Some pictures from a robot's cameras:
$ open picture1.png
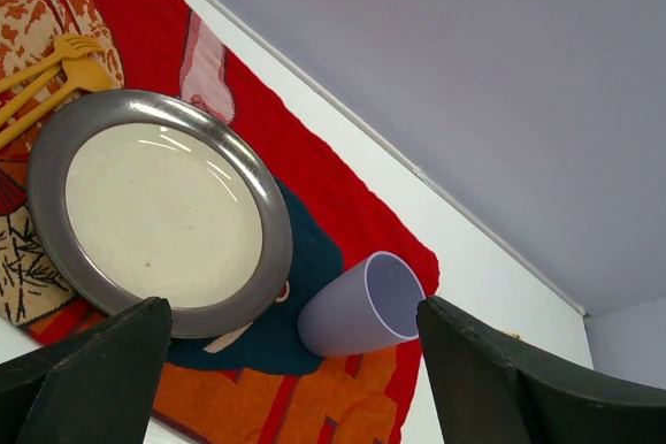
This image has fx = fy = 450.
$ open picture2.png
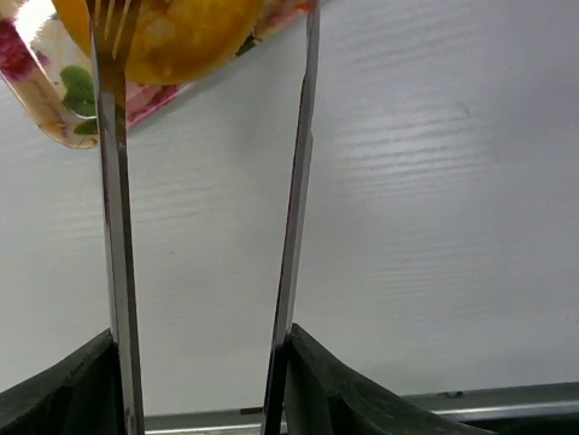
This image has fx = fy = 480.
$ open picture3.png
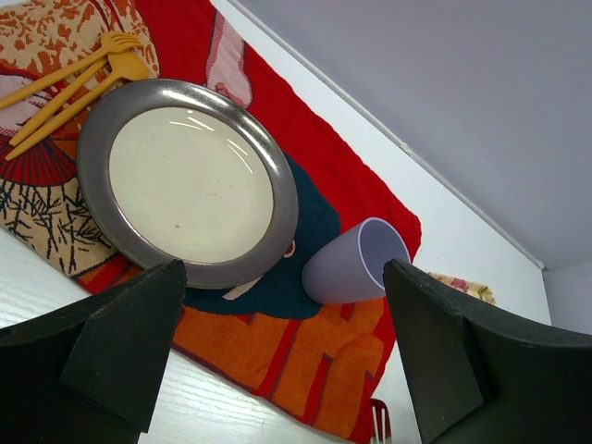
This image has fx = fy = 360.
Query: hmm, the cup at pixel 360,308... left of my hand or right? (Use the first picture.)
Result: Right.
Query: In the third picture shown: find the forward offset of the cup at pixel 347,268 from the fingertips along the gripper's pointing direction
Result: 10.6 centimetres.
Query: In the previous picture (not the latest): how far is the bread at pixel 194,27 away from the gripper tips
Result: 10.1 centimetres.
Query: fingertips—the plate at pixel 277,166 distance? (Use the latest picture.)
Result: 28.5 centimetres.
